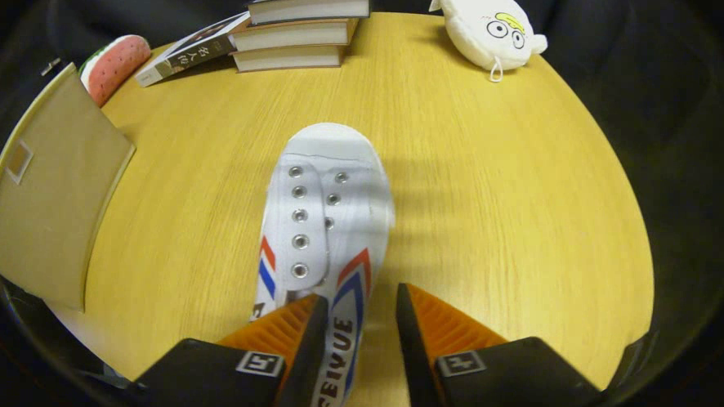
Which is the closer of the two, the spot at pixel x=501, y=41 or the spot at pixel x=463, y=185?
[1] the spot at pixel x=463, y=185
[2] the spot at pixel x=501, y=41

1

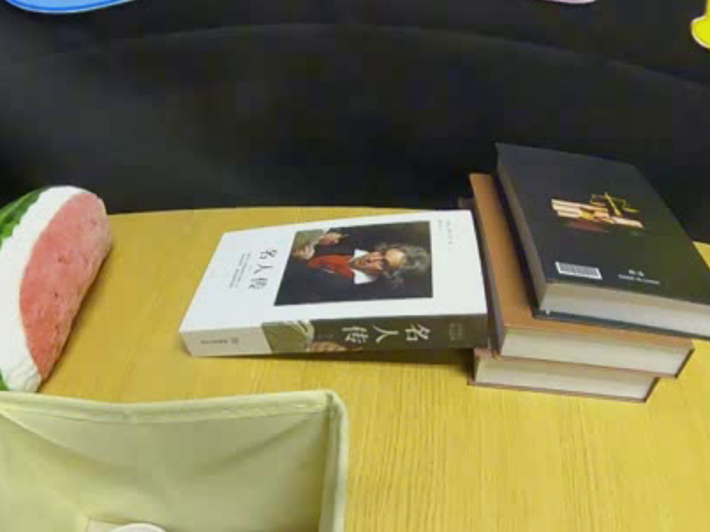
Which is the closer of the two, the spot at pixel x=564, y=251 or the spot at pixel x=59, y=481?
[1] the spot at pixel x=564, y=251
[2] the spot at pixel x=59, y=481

2

